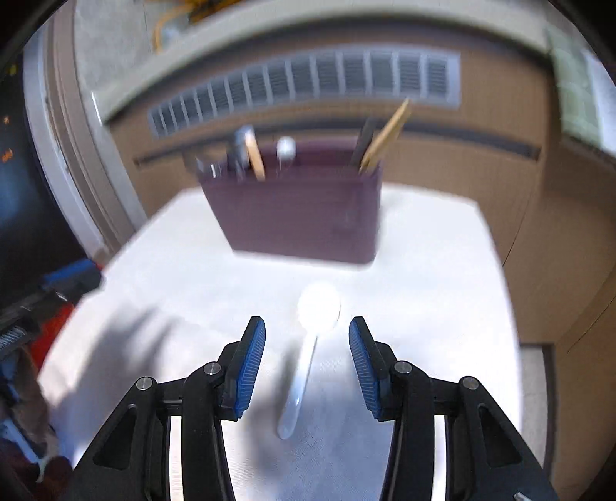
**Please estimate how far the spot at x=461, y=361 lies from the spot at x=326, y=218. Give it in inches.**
Looks like 6.6 inches.

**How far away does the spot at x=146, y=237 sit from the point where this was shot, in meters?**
The spot at x=146, y=237 sits about 0.375 meters away.

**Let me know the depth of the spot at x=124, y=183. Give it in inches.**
I'd say 20.2 inches.

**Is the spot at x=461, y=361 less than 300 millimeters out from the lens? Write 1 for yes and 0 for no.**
1

